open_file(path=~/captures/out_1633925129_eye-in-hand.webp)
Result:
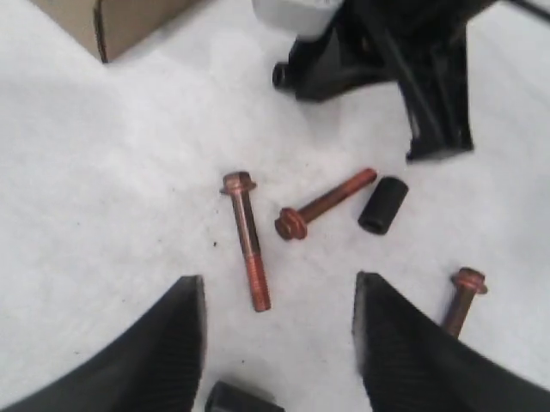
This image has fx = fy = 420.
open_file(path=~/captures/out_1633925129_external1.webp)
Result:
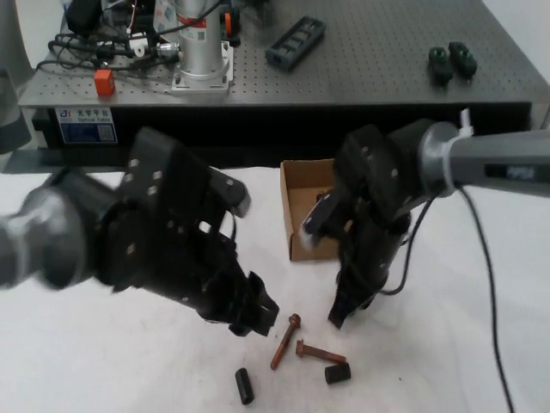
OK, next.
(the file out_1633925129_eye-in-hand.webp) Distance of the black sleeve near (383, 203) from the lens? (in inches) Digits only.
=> 9.0
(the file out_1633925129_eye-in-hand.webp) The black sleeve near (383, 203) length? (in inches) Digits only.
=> 1.3
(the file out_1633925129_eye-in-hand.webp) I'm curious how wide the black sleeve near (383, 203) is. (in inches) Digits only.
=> 0.7
